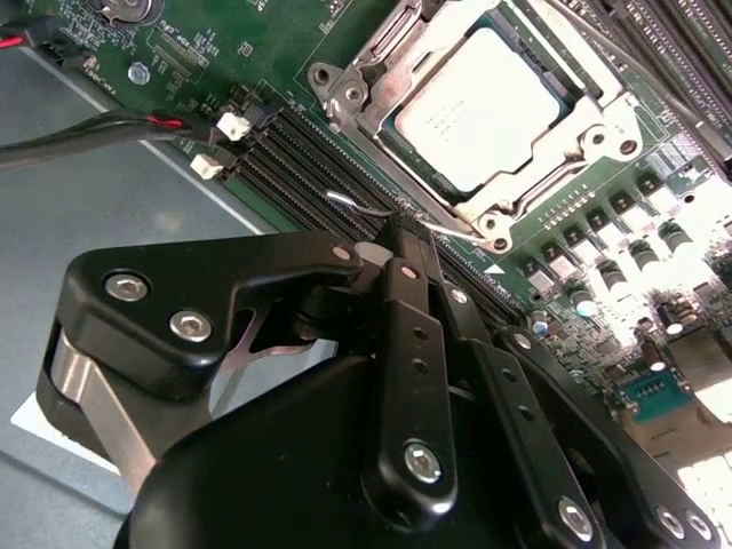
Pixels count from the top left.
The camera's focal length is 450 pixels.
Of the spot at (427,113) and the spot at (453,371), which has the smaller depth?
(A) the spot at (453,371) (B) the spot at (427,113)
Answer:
A
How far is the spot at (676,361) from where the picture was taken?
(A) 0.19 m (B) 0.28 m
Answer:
A
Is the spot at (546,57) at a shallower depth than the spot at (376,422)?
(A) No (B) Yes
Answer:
A
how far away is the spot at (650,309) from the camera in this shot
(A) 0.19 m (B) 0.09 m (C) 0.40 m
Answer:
A
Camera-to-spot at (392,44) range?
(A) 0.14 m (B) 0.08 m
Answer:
A
